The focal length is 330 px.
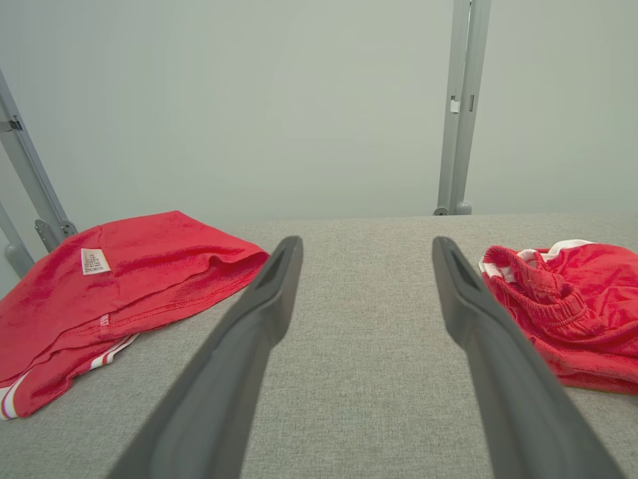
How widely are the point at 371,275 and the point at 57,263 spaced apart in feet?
1.084

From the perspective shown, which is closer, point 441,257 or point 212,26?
point 441,257

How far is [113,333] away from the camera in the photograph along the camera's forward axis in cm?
31.3

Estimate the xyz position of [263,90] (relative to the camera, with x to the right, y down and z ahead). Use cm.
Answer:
(-11.6, -31.7, 69.6)

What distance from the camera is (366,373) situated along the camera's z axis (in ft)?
0.859

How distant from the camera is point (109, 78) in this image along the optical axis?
717 mm

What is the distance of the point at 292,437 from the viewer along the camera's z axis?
232 millimetres

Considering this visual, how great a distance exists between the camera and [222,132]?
0.753 meters

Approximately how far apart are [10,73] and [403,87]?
846mm

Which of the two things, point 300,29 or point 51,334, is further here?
point 300,29

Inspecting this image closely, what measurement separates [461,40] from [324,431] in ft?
2.326

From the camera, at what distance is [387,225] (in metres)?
0.477

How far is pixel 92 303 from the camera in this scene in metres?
0.339

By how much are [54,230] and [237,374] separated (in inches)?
43.59

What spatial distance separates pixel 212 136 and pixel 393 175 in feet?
1.396

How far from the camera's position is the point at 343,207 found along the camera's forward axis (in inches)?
32.25

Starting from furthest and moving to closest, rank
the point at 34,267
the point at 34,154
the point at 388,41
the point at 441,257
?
the point at 34,154, the point at 388,41, the point at 34,267, the point at 441,257

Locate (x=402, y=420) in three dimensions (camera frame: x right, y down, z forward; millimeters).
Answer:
(60, 129, 229)

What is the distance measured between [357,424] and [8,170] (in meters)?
1.003

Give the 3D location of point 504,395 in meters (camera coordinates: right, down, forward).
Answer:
(0.035, 0.030, 0.059)

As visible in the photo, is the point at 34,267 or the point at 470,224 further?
the point at 470,224

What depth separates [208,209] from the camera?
2.817 feet

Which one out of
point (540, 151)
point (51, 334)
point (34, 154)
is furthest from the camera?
point (34, 154)
